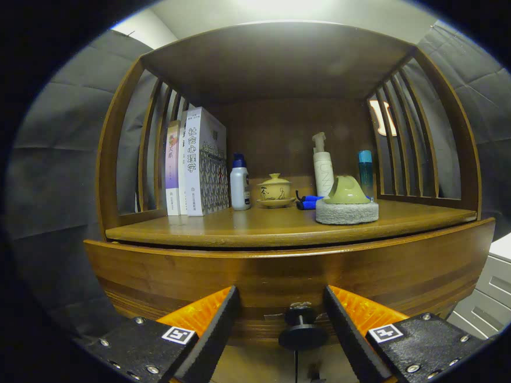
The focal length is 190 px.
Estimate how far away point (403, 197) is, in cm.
37.7
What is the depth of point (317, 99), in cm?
49.4
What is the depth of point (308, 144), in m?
0.51
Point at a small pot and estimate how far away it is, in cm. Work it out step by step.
Position in the image: (273, 188)
Edges: (258, 186), (290, 186)
Apparent size = 290 - 258 = 32 px
True size ≈ 6.9 cm
Depth = focal length * true size / apparent size = 190 * 6.9 / 32 = 41.0 cm
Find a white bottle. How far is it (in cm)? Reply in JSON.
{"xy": [323, 160], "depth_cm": 43.7}
